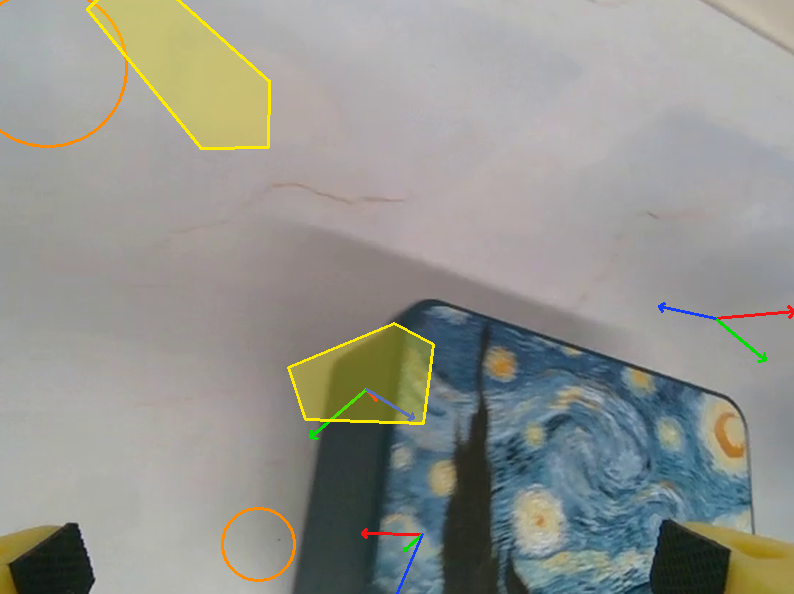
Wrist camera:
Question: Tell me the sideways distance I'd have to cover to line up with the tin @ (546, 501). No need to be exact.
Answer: right 63 mm

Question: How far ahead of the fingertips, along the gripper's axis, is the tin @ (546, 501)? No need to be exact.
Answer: approx. 85 mm

